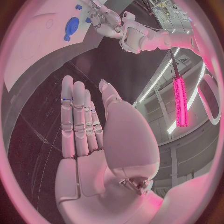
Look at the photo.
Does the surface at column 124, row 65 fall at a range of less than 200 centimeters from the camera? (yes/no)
yes
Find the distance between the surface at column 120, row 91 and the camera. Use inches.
48.0 inches
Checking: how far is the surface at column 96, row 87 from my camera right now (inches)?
37.5 inches
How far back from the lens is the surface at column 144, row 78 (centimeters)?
115.6 centimeters
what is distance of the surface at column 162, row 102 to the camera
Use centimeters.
191.5 centimeters
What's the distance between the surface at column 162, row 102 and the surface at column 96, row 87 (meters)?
2.431 meters
